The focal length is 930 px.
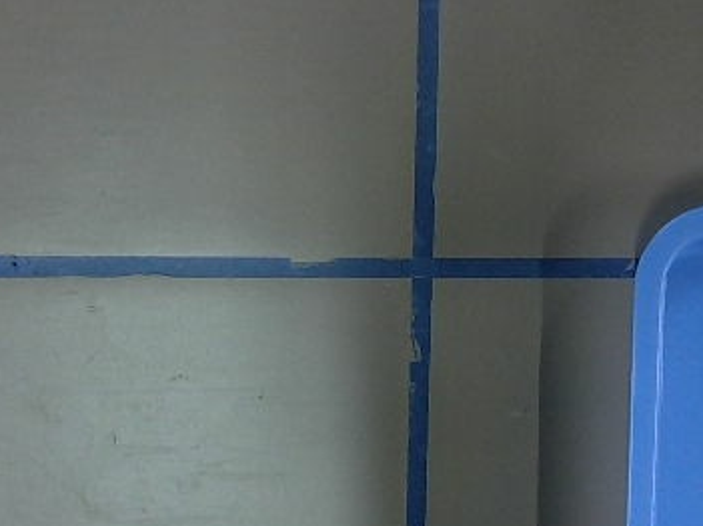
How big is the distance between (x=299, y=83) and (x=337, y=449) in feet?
0.585

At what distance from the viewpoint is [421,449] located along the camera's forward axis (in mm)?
460

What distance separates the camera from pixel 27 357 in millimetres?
448

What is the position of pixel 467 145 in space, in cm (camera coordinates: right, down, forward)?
(5.5, -5.6, 44.6)

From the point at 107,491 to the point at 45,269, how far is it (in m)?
0.115

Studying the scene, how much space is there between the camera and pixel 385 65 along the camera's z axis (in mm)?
441

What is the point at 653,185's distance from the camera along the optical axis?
0.451m

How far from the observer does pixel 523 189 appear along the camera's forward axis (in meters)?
0.449

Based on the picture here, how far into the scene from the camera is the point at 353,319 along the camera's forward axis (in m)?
0.452

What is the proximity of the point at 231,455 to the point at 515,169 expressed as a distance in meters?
0.197

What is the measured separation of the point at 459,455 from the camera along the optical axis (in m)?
0.461

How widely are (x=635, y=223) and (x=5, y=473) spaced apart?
1.093ft

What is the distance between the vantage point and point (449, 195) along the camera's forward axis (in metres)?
0.448

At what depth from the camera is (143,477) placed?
1.497 feet

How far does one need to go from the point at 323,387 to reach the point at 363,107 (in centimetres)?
13.6

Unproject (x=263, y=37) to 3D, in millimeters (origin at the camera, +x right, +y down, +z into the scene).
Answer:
(-41, -104, 437)

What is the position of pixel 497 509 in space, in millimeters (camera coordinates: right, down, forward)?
(74, 125, 465)

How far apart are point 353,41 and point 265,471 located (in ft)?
0.696
